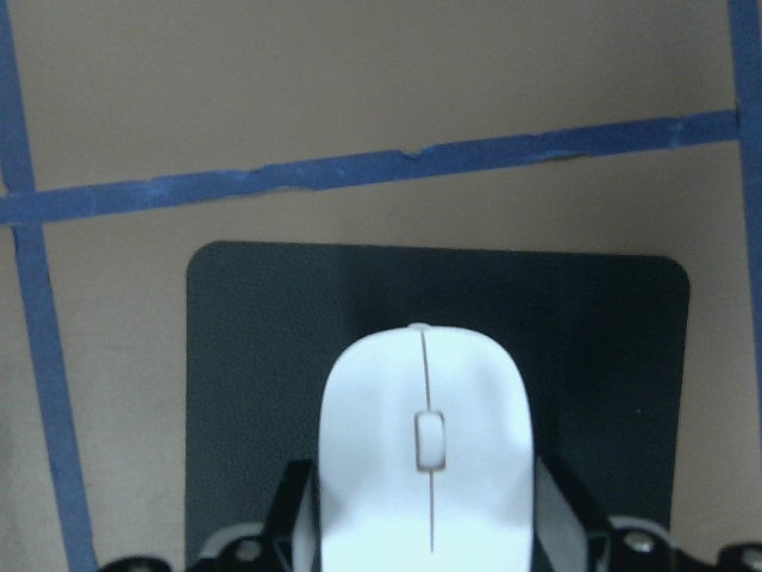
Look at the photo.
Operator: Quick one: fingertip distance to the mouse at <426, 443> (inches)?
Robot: Distance from the claw tips to the mouse at <426, 443> is estimated at 0.8 inches.
